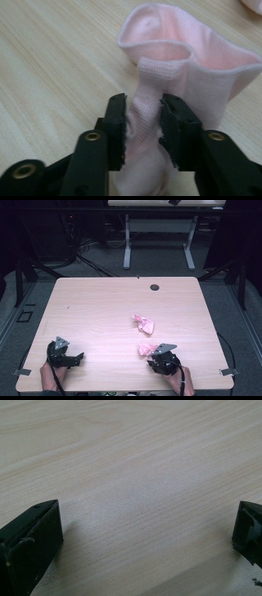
Query: Determine whether the spot at pixel (122, 69) is located at a distance greater than 28 centimeters from the camera. Answer yes or no.
Result: No
Query: Determine whether the spot at pixel (167, 9) is located at a distance greater than 20 centimeters from the camera. Answer yes or no.
Result: No
Query: Determine whether the pink sock at pixel (184, 78) is located at a distance greater than 19 centimeters from the camera. Answer yes or no.
Result: No
Query: Determine whether the spot at pixel (21, 44) is located at a distance greater than 5.7 centimeters from the camera. Answer yes or no.
Result: Yes
Query: Determine whether the spot at pixel (146, 173) is located at a distance greater than 6 centimeters from the camera. Answer yes or no.
Result: Yes
Query: Determine whether the spot at pixel (200, 43) is located at a distance greater than 20 centimeters from the camera. Answer yes or no.
Result: No
Query: Give me the range from the camera to the spot at pixel (7, 139). Answer in centimeters. Leave out the unit.
Result: 11.2
Query: In this image, is the spot at pixel (152, 148) over 6.1 centimeters away from the camera? Answer yes or no.
Result: Yes
